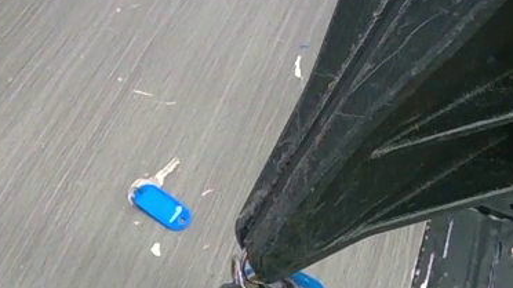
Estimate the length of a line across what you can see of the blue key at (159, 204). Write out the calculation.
Actual size: about 4.9 cm
Edge pixels: (137, 189), (188, 224)
Size in pixels = sqrt((188 - 137)^2 + (224 - 189)^2) = 62 px
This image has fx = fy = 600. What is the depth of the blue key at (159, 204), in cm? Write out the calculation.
Depth = focal length * actual size / size in pixels = 600 * 4.9 / 62 = 47.4 cm
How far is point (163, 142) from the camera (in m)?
0.497
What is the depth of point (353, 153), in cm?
12.1
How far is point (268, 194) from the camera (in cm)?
13.2
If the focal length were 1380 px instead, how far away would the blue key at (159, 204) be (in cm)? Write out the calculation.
Depth = focal length * actual size / size in pixels = 1380 * 4.9 / 62 = 109.1 cm
